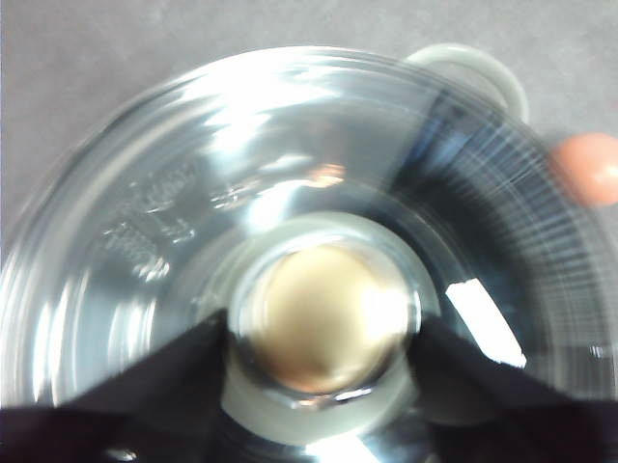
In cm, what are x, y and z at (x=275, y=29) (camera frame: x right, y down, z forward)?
(-3.4, -16.9, 36.7)

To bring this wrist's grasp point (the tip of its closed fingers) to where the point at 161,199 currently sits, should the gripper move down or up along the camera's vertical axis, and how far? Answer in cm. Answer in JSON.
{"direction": "up", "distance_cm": 4.1}

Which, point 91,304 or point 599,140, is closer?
point 91,304

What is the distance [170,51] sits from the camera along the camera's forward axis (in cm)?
35.6

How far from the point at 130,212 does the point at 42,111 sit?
22.6 centimetres

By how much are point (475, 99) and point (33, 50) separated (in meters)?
0.349

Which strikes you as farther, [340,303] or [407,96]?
[407,96]

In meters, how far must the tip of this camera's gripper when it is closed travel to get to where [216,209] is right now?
0.081

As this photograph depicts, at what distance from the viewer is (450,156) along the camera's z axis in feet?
0.649

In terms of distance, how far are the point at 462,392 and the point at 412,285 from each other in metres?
0.065

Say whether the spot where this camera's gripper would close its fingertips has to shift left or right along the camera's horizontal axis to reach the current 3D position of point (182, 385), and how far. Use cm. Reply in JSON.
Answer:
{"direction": "left", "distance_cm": 2.9}

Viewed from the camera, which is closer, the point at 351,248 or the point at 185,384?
the point at 185,384

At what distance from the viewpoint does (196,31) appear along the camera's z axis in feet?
1.189

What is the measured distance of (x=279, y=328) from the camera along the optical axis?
10.9cm

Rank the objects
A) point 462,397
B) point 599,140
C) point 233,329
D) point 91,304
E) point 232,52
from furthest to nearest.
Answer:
point 232,52 → point 599,140 → point 91,304 → point 233,329 → point 462,397

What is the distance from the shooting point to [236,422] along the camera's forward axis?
122 mm

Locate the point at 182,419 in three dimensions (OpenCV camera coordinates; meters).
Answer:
(-0.029, 0.041, 0.096)

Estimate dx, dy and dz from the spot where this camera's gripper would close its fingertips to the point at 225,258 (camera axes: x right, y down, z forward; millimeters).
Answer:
(-36, -16, 43)

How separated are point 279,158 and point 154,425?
0.134 metres

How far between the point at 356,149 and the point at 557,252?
3.79 inches

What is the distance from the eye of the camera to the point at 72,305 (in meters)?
0.166

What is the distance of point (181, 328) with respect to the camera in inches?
7.18

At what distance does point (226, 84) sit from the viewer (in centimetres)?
19.0

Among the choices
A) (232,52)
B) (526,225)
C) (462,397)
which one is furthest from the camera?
(232,52)

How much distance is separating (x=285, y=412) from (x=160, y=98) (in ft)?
0.453

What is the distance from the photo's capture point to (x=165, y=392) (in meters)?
0.087

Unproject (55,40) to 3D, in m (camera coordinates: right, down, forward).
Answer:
(-0.212, -0.157, 0.357)
